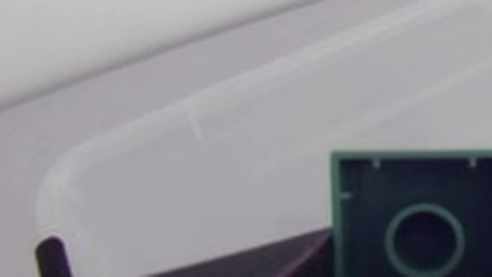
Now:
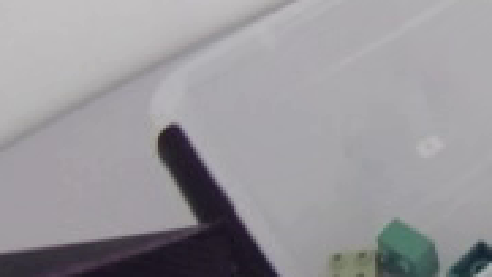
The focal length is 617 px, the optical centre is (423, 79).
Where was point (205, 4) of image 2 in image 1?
[167, 6]
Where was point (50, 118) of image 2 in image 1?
out of view
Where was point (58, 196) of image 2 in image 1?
out of view
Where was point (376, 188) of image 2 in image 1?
out of view
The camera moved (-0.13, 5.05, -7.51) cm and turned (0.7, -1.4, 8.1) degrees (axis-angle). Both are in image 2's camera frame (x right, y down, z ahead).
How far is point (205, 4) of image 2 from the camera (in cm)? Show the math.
In image 1: (167, 6)
Lens distortion: too large to triangulate
Estimated depth ~ 60.4 cm
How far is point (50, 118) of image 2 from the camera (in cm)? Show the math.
In image 1: out of view, so can't triangulate
Estimated depth ~ 56.5 cm
